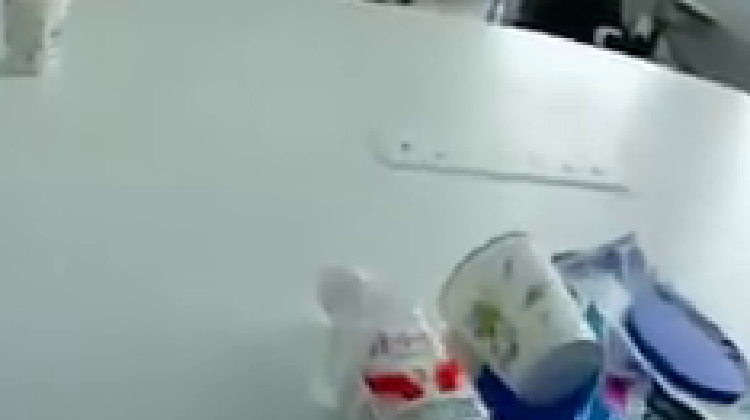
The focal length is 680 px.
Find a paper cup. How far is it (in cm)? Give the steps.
Location: (508, 302)
Edge pixels: (473, 255), (568, 397)
Apparent span = √((568 − 473)² + (397 − 255)²) = 171 px
Actual span ≈ 9.4 cm
Depth = focal length × actual span / apparent span = 680 × 9.4 / 171 = 37.4 cm
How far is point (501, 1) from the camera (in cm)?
212.2
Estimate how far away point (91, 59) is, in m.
0.671
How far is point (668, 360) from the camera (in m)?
0.403
